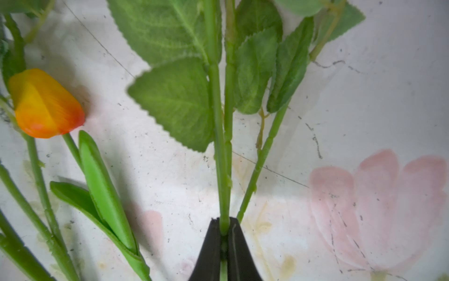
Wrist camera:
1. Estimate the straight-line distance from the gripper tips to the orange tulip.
136 millimetres.
